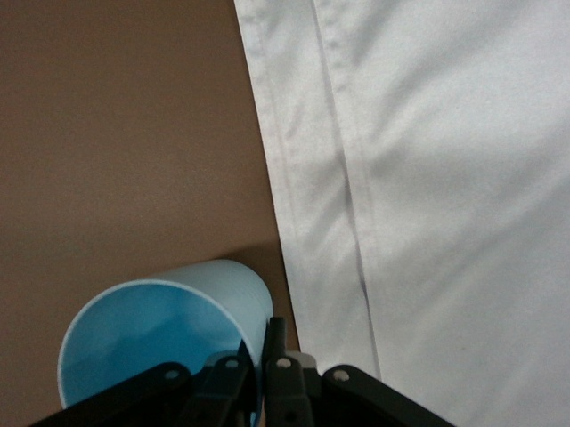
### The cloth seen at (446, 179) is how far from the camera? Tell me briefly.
It's 191 mm away.

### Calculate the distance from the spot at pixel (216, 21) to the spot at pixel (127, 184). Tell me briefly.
Around 103 mm.

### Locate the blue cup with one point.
(165, 343)

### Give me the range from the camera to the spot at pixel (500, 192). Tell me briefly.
191 mm or so.

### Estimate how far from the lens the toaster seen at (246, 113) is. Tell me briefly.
There isn't a toaster in this view.

